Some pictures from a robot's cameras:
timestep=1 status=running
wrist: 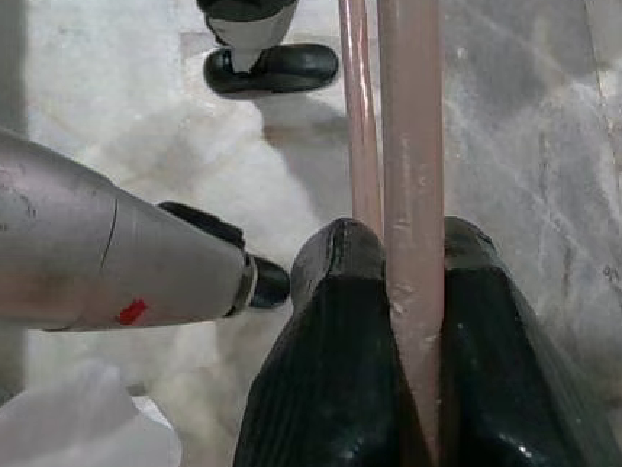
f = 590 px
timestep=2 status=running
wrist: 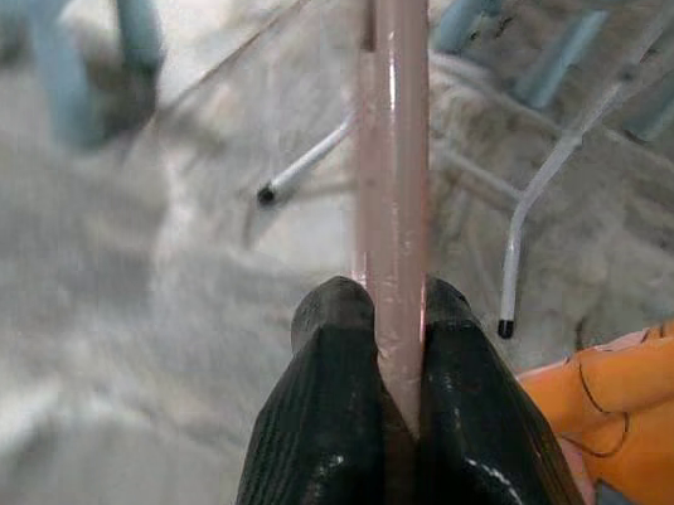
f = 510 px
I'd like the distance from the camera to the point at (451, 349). 6.6 centimetres from the camera.
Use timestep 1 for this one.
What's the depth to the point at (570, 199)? 78.4 centimetres, roughly.
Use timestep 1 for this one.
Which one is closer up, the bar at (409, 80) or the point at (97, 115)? the bar at (409, 80)
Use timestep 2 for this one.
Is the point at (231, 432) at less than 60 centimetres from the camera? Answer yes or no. no
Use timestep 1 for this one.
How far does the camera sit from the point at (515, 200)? About 78.8 centimetres.
